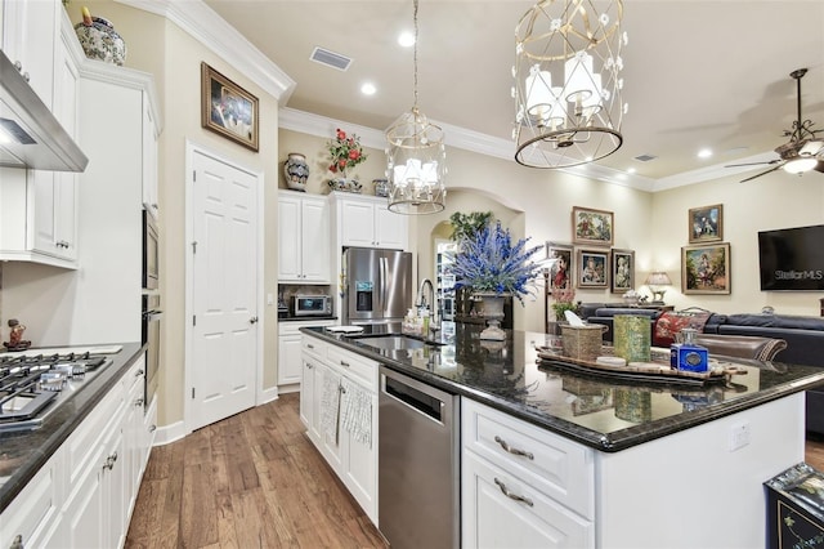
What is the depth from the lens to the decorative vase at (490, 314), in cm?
239.3
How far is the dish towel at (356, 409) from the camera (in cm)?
215.2
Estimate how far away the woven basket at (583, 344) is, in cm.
162.0
